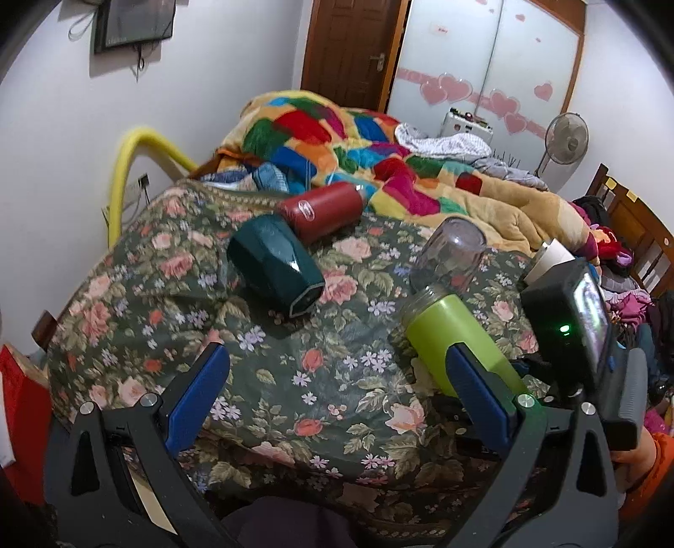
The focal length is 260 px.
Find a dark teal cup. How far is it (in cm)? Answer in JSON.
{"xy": [274, 266], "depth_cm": 22.0}
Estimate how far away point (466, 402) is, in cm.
8.6
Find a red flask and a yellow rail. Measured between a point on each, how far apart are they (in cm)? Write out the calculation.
Red flask: at (324, 211), depth ≈ 30.0 cm
Yellow rail: at (127, 169), depth ≈ 78.5 cm
Gap in the image plane ≈ 98.4 cm
Depth gap = 78.5 − 30.0 = 48.5 cm
Total distance = √(gap in the image plane² + depth gap²) = √(98.4² + 48.5²) = 109.7 cm
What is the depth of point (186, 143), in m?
1.17
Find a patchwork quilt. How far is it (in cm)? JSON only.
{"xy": [358, 143], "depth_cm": 83.2}
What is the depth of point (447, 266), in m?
0.25
